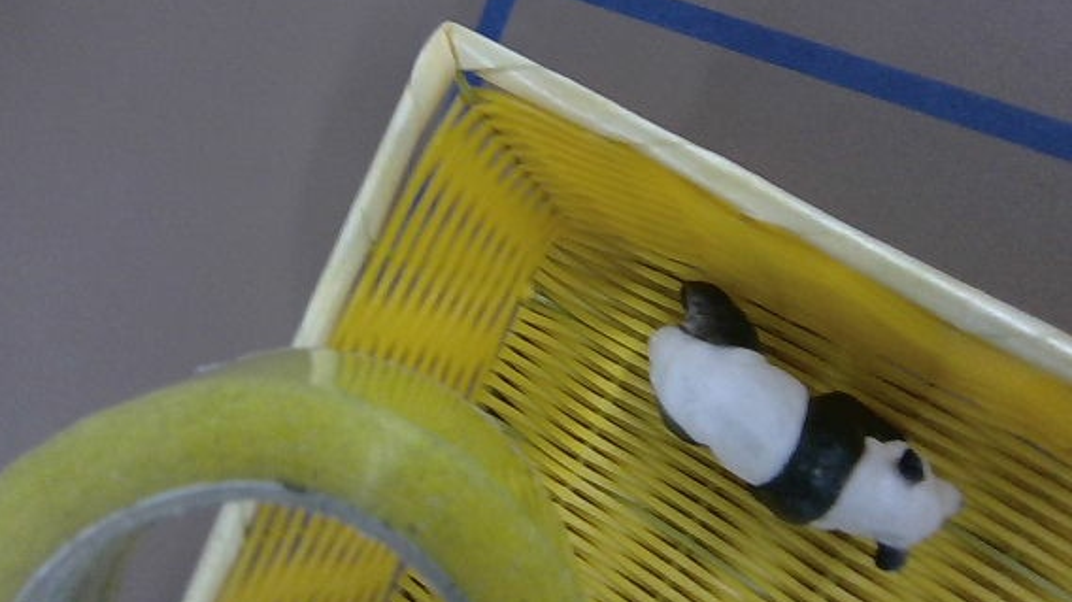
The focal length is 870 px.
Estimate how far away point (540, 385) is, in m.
0.28
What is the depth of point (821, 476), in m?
0.21
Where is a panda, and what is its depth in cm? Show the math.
Pixel: (818, 459)
Edges: (750, 486), (823, 394)
Size in the image = sqrt((823 - 750)^2 + (486 - 394)^2) = 117 px
Actual size: about 3.1 cm
Distance from the camera = focal length * actual size / size in the image = 870 * 3.1 / 117 = 23.1 cm
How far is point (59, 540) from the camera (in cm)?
10.5
